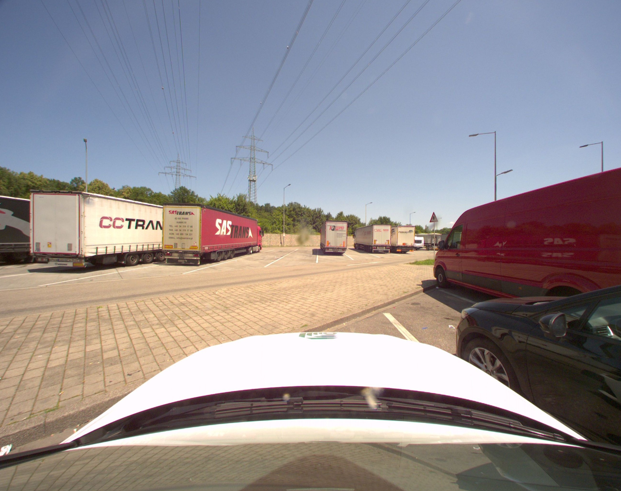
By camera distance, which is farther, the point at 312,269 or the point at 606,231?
the point at 312,269

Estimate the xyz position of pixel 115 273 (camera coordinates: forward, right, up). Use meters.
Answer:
(12.23, -10.05, -1.42)

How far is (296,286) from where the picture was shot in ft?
24.8

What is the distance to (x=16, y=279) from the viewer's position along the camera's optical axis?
10.3m

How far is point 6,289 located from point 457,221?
1559 cm

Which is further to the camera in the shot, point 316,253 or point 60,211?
point 316,253

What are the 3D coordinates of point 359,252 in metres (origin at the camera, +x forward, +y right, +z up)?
(33.32, 7.07, -1.02)

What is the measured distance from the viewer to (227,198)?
46.2m

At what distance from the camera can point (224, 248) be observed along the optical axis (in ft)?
62.4

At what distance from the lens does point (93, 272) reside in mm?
12582

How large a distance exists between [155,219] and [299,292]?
1493cm

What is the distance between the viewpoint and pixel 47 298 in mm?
6888

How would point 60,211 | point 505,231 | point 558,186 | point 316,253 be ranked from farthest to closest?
point 316,253 → point 60,211 → point 505,231 → point 558,186

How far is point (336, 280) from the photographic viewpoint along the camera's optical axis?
882cm

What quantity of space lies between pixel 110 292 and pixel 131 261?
28.4ft

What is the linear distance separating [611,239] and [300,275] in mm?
9335

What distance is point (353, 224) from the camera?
70.1m

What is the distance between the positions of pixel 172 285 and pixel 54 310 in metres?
3.33

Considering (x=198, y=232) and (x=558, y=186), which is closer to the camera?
(x=558, y=186)

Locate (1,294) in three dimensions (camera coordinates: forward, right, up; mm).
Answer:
(7667, -9908, -1540)

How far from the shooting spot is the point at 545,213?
4.03 m

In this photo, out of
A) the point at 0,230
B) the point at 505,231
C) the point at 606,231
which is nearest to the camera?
the point at 606,231

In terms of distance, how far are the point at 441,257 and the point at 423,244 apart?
39729mm
